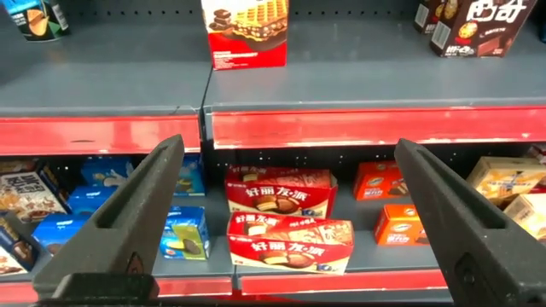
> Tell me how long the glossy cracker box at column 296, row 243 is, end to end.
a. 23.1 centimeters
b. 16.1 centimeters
a.
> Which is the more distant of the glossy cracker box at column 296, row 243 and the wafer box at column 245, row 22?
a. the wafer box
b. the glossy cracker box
b.
